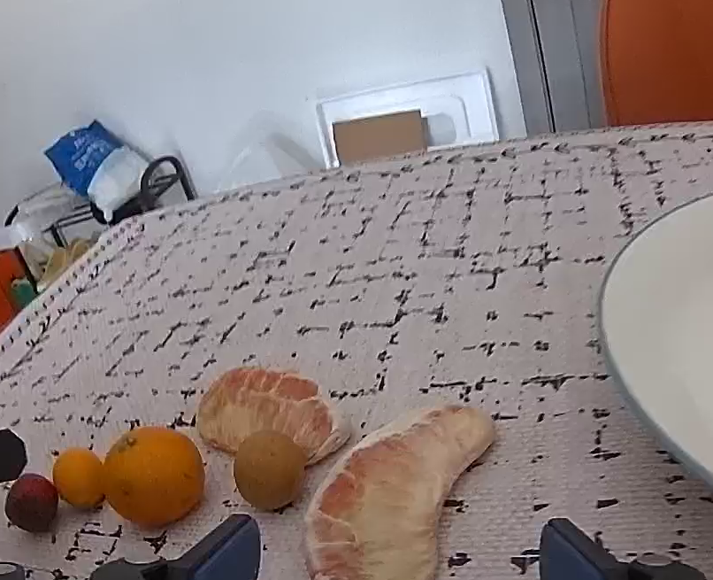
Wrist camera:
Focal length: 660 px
**Question:** Work out which of the spot at pixel column 579, row 406 and the spot at pixel column 317, row 48 is closer to the camera.
**Answer:** the spot at pixel column 579, row 406

**Question:** what's the real distance the spot at pixel column 468, row 474 to the spot at pixel column 579, row 406
No need to be exact.
**Answer:** 2 inches

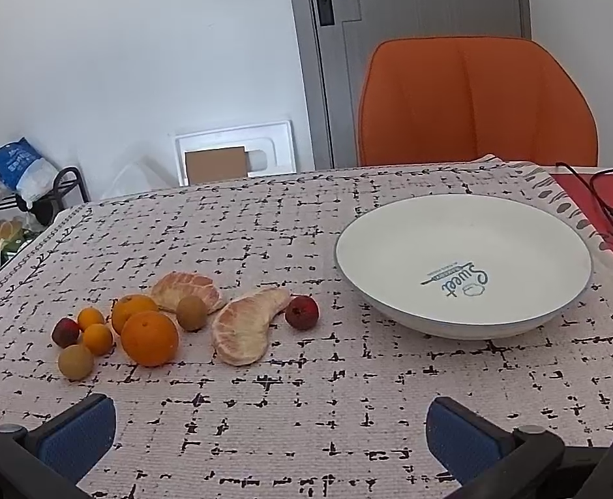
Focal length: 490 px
**Question:** Work out which of the spot at pixel column 51, row 347 and the spot at pixel column 542, row 202 is closer to the camera.
**Answer:** the spot at pixel column 51, row 347

**Question:** what's the real distance the spot at pixel column 131, row 430 to the spot at pixel column 71, row 390
No need to be exact.
**Answer:** 3 inches

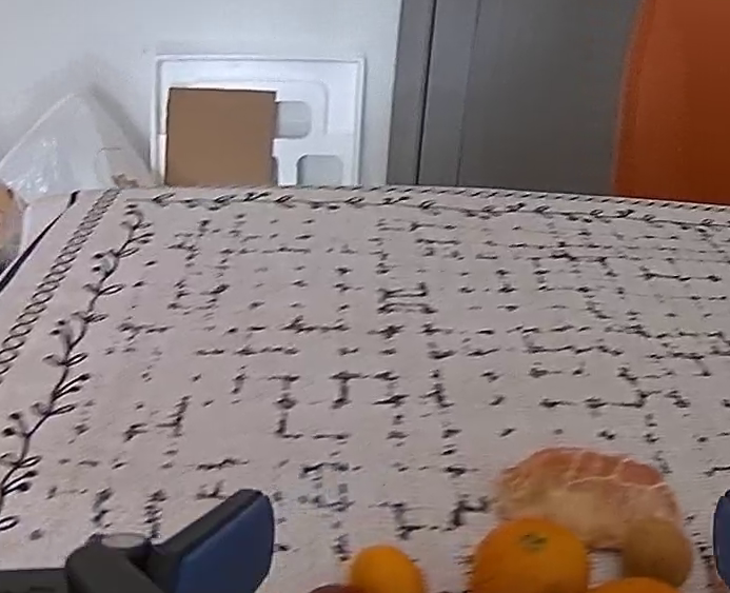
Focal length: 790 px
**Question:** Work out which of the spot at pixel column 714, row 6 and the spot at pixel column 611, row 270 is closer to the camera.
**Answer:** the spot at pixel column 611, row 270

**Question:** what's the real distance the spot at pixel column 714, row 6 to the spot at pixel column 495, row 159
No need to be exact.
**Answer:** 40 inches

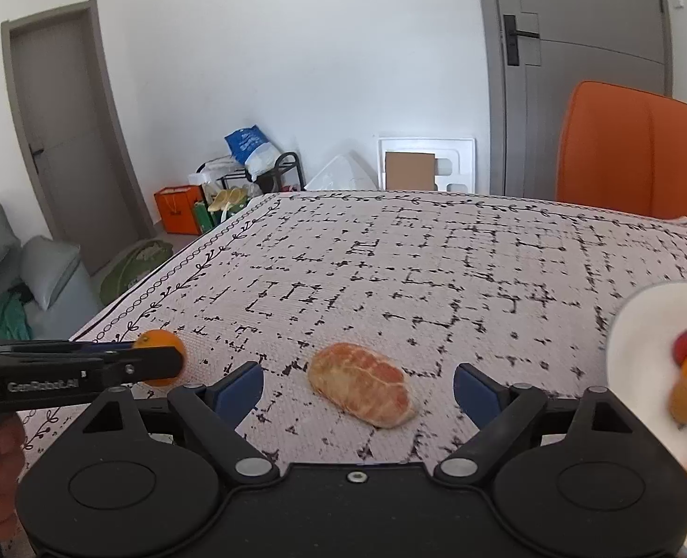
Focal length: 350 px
**Question:** Work out which of the spot at pixel column 426, row 462 and the spot at pixel column 321, row 76 is closer to the camera.
**Answer:** the spot at pixel column 426, row 462

**Question:** what's the real distance the spot at pixel column 78, row 168 to the spot at pixel column 121, row 114
No need to be exact.
**Answer:** 19 inches

